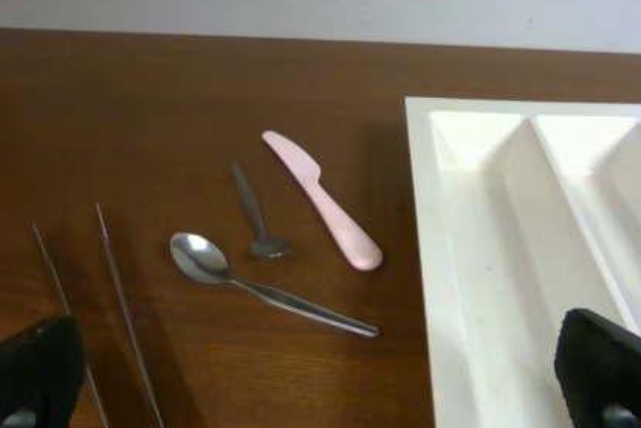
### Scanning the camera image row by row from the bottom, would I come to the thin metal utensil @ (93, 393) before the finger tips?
yes

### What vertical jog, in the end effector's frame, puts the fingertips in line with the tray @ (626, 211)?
12.0 centimeters down

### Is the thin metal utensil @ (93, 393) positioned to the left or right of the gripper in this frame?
left

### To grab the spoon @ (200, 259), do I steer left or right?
left

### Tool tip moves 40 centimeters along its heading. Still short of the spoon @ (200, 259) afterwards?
no

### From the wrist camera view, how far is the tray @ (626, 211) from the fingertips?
34.5 centimeters

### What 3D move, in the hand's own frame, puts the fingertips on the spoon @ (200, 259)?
8.0 centimeters to the left, then 12.9 centimeters down, then 19.5 centimeters forward

